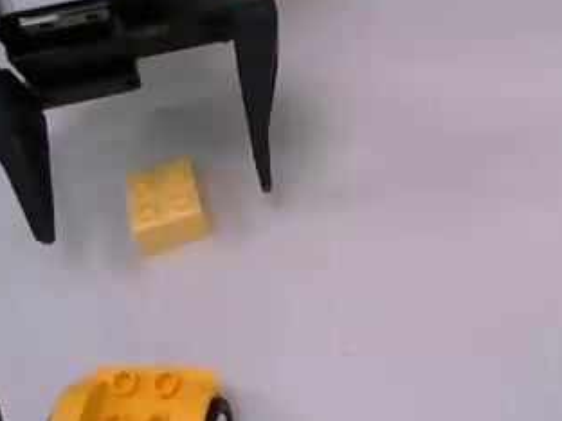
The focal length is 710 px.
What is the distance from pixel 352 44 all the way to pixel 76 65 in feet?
0.55

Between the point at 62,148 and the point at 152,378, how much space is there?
16.8cm

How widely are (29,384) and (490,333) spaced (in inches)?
7.49

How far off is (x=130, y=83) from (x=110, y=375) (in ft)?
0.40

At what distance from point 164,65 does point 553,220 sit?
0.23m

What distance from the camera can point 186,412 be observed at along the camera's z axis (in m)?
0.25

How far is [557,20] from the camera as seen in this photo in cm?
38.6

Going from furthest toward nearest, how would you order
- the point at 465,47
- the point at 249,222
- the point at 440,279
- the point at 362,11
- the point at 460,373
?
the point at 362,11 > the point at 465,47 > the point at 249,222 > the point at 440,279 > the point at 460,373

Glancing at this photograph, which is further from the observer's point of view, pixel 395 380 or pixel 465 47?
pixel 465 47

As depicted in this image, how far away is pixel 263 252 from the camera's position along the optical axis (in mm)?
326

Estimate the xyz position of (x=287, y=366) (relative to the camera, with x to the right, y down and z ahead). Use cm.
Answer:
(0.3, 6.2, 29.2)

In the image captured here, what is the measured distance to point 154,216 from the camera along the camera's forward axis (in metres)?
0.33

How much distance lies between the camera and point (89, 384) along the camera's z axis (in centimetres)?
26.9

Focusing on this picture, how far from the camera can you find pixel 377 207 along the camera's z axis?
1.083 feet

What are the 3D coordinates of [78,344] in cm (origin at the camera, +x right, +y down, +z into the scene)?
(-8.6, 5.6, 31.5)

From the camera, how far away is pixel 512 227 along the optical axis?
0.31m

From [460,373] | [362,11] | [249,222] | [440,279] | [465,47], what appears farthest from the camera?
[362,11]

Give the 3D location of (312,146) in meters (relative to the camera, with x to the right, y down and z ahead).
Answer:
(0.016, -0.033, 0.360)

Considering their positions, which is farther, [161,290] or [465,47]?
[465,47]

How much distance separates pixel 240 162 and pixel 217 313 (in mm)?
84

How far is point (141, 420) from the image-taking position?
26.3cm

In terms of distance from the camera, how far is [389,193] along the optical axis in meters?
0.33

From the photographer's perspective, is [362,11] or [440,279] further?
[362,11]
